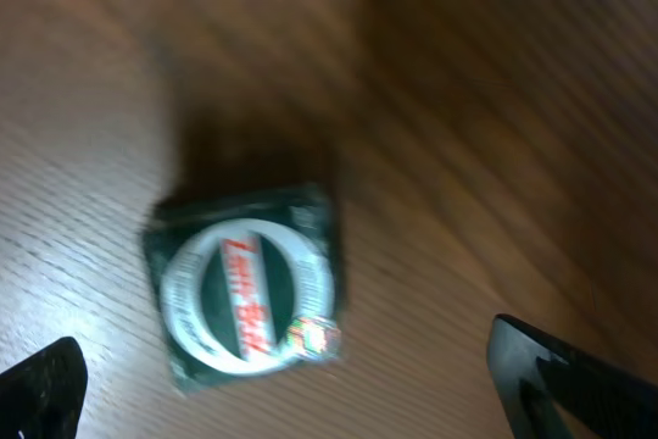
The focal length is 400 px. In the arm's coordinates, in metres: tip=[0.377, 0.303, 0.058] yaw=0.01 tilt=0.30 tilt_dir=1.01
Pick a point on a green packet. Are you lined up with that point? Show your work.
Green packet: pixel (244, 250)
Where the gripper would land: (255, 304)
Error right in the picture ~ -0.004 m
Error up in the picture ~ 0.019 m
Picture right, in the arm's axes = (cos(yaw), sin(yaw)) = (cos(0.01), sin(0.01)) = (1.000, 0.010)
Picture up, in the arm's axes = (-sin(yaw), cos(yaw)) = (-0.010, 1.000)
Move = error right * picture right + error up * picture up = -0.004 * (1.000, 0.010) + 0.019 * (-0.010, 1.000) = (-0.004, 0.019) m
New position = tip + move = (0.377, 0.303) + (-0.004, 0.019) = (0.373, 0.322) m
Distance to move = sqrt((-0.004)**2 + 0.019**2) = 0.019 m
Lined up (within 0.02 m)? 0.019 < 0.02, so yes
